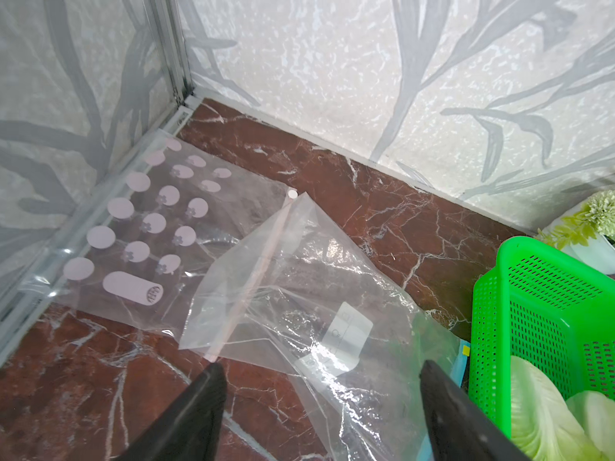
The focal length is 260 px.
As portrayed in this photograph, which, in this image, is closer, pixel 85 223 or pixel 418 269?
pixel 85 223

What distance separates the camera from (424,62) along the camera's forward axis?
0.358 m

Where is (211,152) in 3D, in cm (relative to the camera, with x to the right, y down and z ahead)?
(-15.5, -11.9, 43.3)

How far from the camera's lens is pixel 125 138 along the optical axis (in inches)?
17.35

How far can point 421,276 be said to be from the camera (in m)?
0.414

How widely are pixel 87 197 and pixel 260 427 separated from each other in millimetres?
393

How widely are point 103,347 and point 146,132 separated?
33.5cm

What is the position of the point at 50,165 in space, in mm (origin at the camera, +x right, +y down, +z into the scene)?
(-318, -75, 343)

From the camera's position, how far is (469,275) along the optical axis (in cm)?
43.4

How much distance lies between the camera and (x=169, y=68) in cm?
46.2

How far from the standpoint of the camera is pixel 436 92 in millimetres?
385

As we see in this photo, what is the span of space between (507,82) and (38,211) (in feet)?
2.119

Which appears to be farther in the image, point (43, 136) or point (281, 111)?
point (281, 111)

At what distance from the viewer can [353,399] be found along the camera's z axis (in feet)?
1.058

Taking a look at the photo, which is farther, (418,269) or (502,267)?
(418,269)

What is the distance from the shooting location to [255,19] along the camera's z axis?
38.4 centimetres

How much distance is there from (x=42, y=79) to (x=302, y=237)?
342 millimetres

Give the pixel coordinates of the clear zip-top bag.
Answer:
(308, 312)
